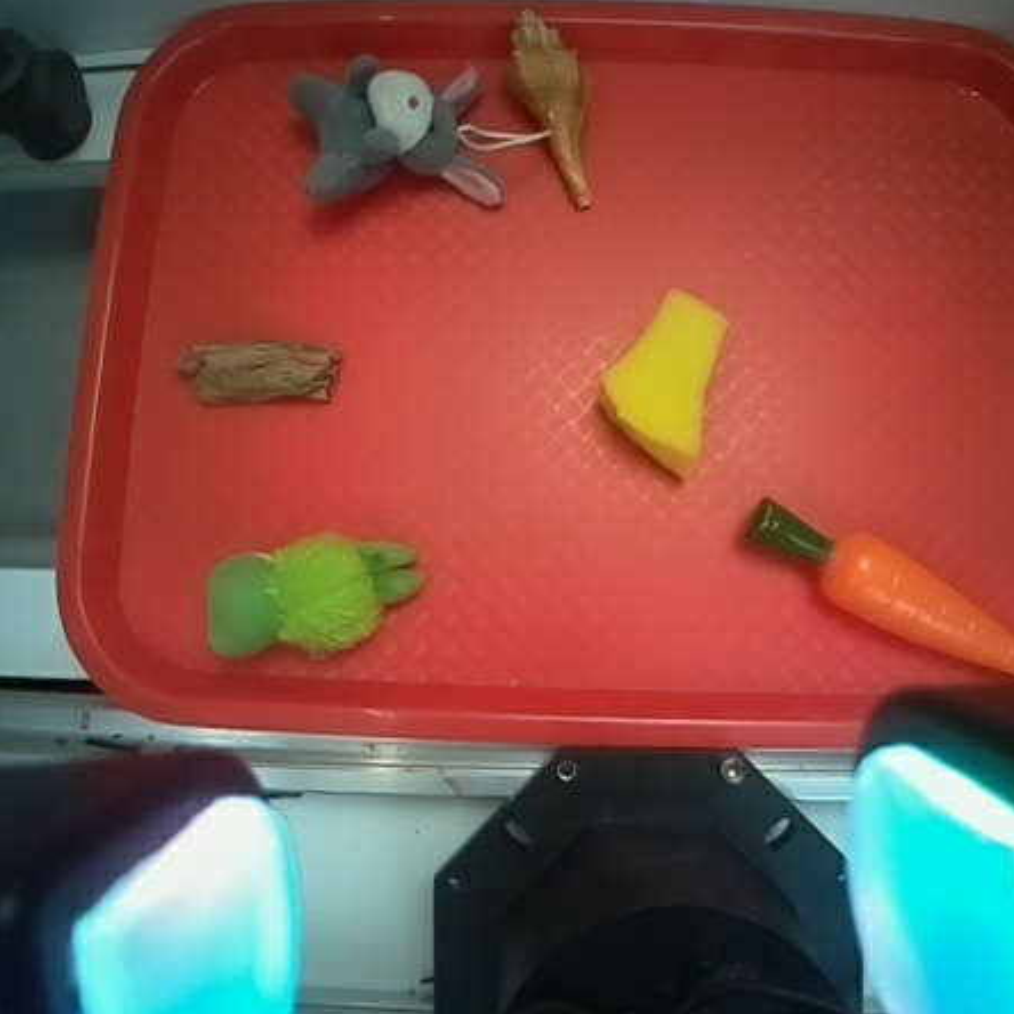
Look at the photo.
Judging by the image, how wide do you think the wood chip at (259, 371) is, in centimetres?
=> 2.4
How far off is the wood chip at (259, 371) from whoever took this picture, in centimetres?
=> 28.7
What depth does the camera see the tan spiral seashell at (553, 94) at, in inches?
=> 11.8
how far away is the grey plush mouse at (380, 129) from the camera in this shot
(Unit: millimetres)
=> 281
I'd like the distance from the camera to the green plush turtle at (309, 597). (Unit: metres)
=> 0.263
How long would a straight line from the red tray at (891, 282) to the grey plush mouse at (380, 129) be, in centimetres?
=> 21.3
